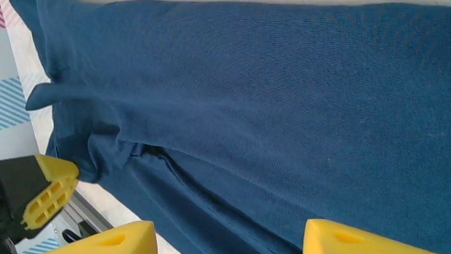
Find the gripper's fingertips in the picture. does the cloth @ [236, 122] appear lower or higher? higher
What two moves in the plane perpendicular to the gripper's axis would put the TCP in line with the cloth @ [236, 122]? 6 mm right and 28 mm down
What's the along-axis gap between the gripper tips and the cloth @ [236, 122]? roughly 111 mm
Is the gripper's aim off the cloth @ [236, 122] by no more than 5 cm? yes
